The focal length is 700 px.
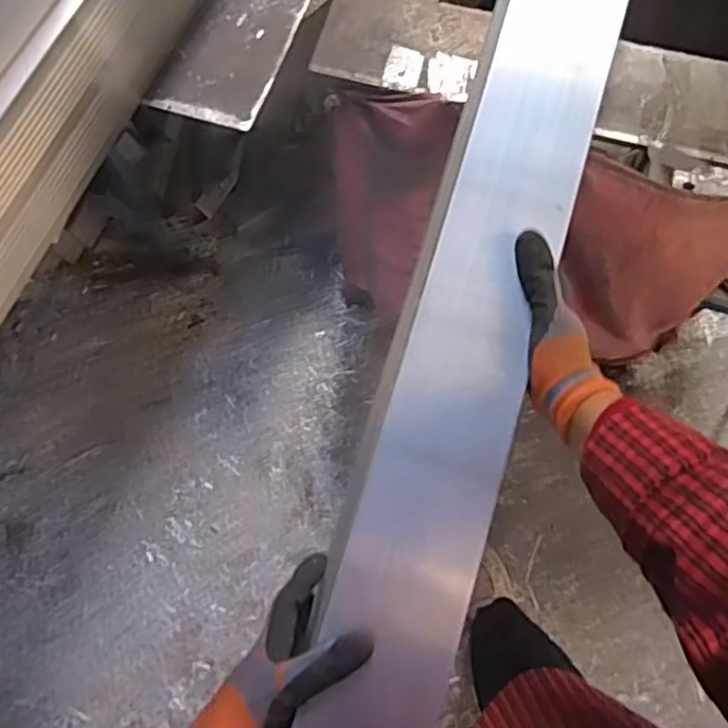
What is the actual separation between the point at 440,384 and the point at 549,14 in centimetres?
33.2

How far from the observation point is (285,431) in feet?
4.47

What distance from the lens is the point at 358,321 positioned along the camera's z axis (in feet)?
4.60

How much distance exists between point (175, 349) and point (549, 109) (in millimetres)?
994

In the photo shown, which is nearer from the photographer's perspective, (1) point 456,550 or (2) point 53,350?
(1) point 456,550

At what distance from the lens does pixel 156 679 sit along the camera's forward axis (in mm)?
1277

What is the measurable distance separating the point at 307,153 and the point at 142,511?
75.5 centimetres

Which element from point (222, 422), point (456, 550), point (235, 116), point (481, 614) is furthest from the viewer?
point (222, 422)

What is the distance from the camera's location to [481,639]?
1157 mm

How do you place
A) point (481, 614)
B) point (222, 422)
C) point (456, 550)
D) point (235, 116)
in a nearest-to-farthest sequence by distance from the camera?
point (456, 550) → point (235, 116) → point (481, 614) → point (222, 422)

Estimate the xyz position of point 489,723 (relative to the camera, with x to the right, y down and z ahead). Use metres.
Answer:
(0.125, 0.350, 0.742)

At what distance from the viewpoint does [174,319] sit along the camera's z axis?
1.40 meters

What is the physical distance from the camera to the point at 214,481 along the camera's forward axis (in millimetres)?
1348

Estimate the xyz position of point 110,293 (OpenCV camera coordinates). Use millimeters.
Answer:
(-508, -151, 1406)

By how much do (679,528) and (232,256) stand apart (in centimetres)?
115.5

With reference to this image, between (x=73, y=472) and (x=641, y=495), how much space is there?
1.15 m

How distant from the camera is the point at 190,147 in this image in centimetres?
127.3

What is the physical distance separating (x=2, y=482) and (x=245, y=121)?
0.87 metres

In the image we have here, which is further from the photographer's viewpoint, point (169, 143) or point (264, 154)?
point (264, 154)

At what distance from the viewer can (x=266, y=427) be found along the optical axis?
1364 mm

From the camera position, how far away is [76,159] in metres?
0.85

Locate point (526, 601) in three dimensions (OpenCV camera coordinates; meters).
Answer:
(0.280, 0.397, 1.258)
